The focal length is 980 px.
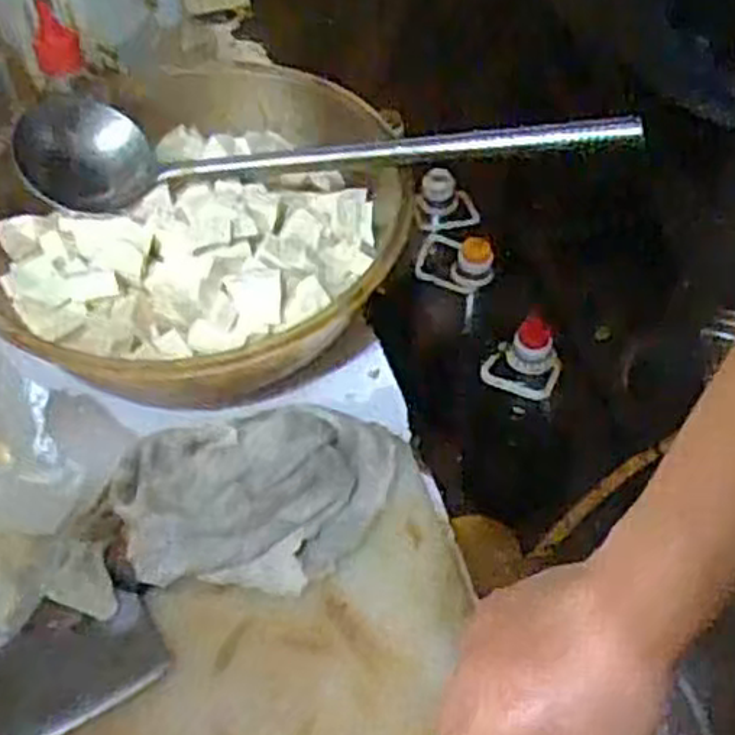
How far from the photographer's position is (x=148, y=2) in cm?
81.1

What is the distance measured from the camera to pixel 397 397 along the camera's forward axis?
0.685m

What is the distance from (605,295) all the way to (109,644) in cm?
116.4

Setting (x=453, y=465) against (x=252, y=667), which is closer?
(x=252, y=667)

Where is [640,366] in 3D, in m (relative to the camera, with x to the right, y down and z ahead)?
(0.453, -0.001, 1.609)

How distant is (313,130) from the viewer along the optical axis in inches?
30.68

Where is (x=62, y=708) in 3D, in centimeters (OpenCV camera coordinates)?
(-16.3, 18.3, 52.6)

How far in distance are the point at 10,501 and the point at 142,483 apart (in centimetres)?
9.6

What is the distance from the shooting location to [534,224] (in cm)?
148.6

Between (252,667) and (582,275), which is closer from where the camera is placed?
(252,667)

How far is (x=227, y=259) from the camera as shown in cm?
64.6

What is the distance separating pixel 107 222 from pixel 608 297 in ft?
3.378

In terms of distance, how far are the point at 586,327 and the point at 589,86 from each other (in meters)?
0.508

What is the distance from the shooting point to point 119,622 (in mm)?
548

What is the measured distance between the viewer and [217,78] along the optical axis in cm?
76.5

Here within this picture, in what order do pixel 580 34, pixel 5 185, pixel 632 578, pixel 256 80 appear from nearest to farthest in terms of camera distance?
pixel 632 578 < pixel 5 185 < pixel 256 80 < pixel 580 34

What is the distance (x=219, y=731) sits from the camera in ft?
1.706

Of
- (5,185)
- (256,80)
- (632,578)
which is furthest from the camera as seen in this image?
(256,80)

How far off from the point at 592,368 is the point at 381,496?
1.064 meters

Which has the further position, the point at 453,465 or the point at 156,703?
the point at 453,465

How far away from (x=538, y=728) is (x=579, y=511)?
2.862 ft

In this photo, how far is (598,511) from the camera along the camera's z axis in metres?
1.222

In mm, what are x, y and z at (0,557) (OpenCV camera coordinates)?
(-209, 109, 567)
